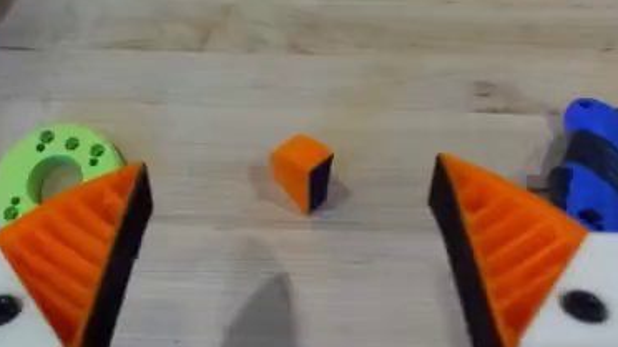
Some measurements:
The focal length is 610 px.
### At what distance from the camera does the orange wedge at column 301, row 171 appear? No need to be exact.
0.35 m

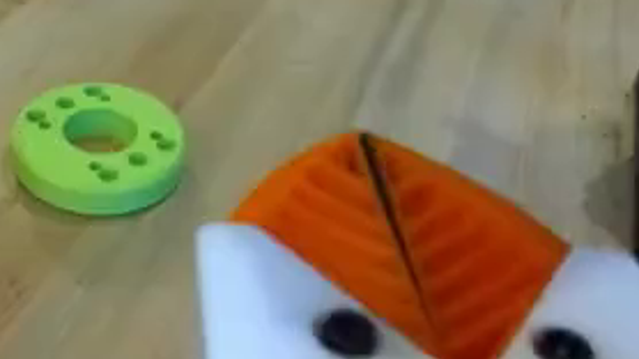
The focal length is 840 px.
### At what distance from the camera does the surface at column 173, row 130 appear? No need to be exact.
0.42 m

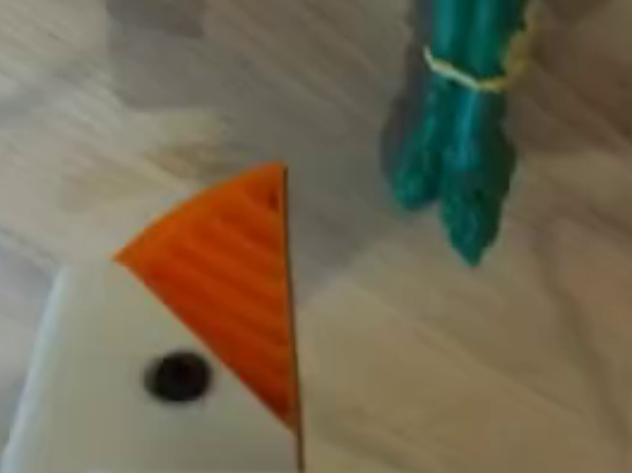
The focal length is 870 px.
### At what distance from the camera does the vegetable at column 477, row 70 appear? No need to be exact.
0.21 m

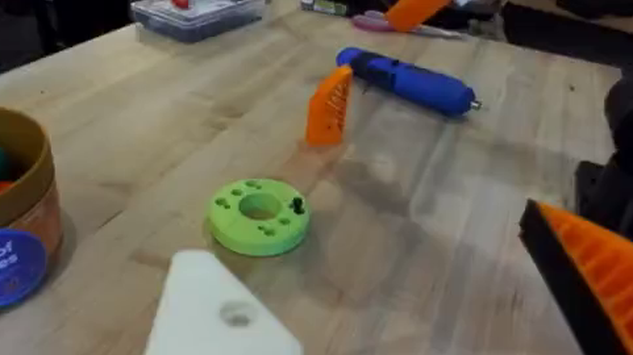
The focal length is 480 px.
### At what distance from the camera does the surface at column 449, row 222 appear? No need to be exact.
0.46 m

